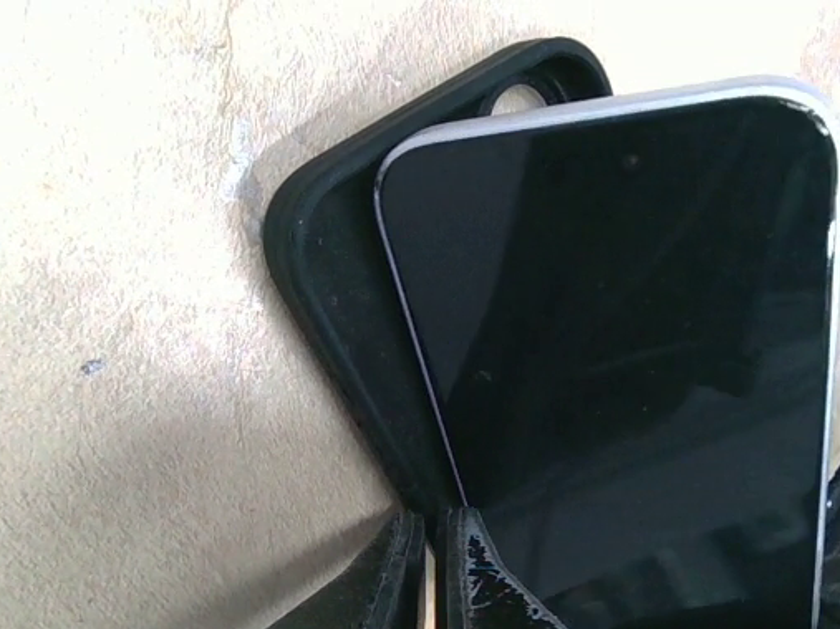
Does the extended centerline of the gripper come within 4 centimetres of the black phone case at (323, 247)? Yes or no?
No.
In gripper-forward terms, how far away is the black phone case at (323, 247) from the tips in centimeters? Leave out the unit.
1.6
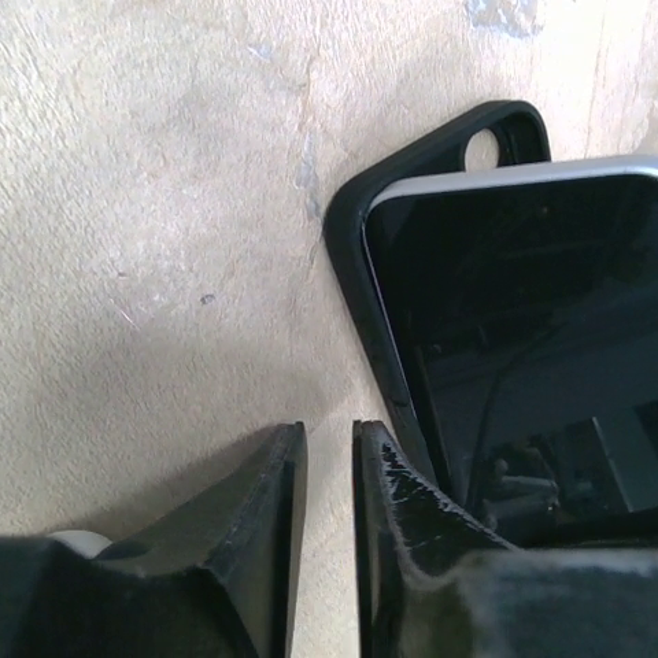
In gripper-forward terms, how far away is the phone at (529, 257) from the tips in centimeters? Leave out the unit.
2.4
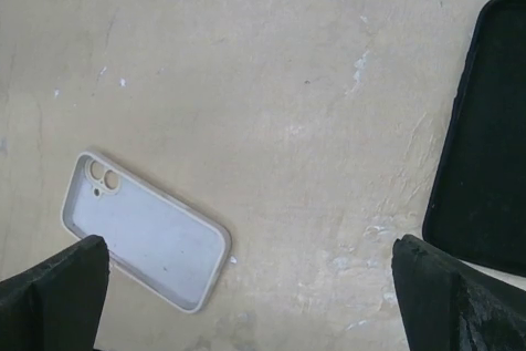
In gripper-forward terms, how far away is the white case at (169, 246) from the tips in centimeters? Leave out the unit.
12.4
